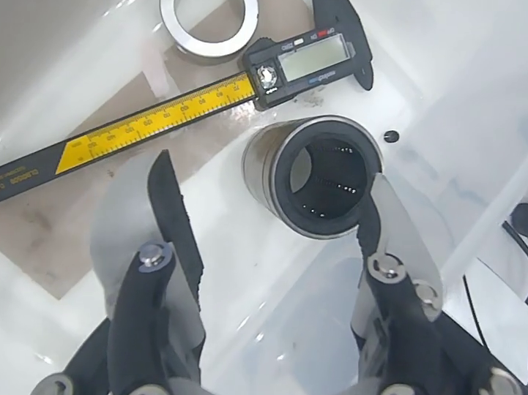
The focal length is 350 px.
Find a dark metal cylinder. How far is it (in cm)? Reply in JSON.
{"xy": [335, 175], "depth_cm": 17.0}
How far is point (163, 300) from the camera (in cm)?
8.5
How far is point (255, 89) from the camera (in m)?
0.19
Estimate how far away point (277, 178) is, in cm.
13.7
